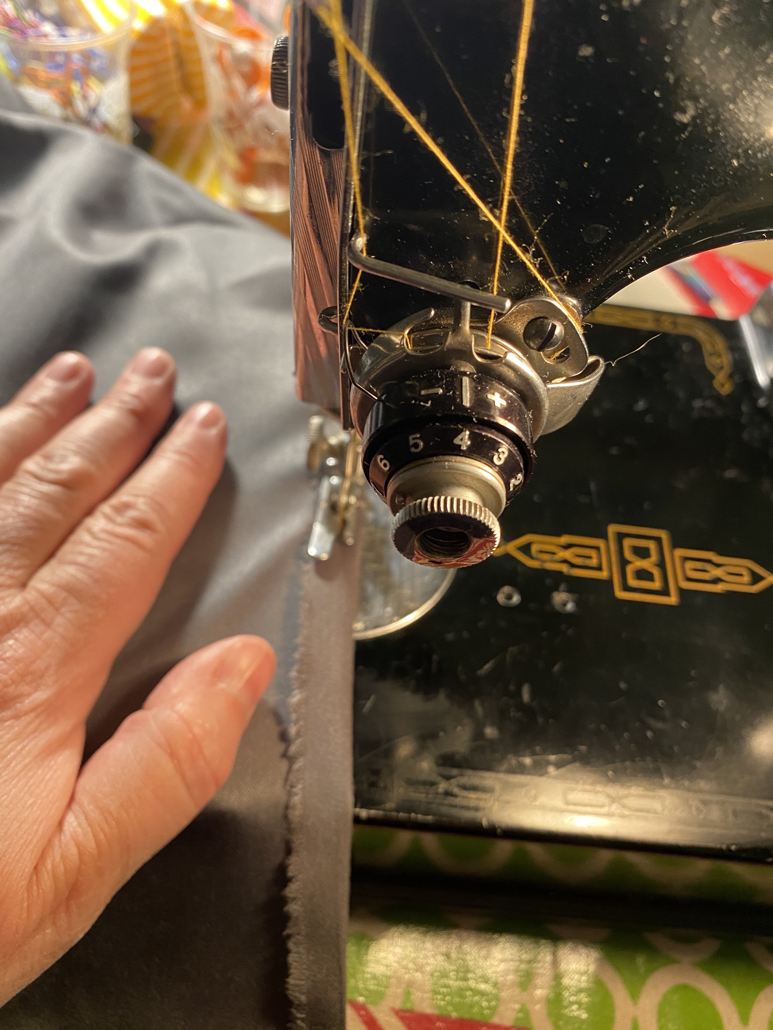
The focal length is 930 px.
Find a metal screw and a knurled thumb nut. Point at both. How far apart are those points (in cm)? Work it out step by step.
Metal screw: at (280, 73), depth ≈ 15.3 cm
Knurled thumb nut: at (445, 531), depth ≈ 15.2 cm
Gap across the image ≈ 8.1 cm
Depth gap = 15.3 − 15.2 = 0.1 cm
Total distance = √(gap across the image² + depth gap²) = √(8.1² + 0.1²) = 8.1 cm
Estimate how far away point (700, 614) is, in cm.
21.9
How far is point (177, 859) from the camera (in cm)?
18.1
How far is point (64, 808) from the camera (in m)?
0.168
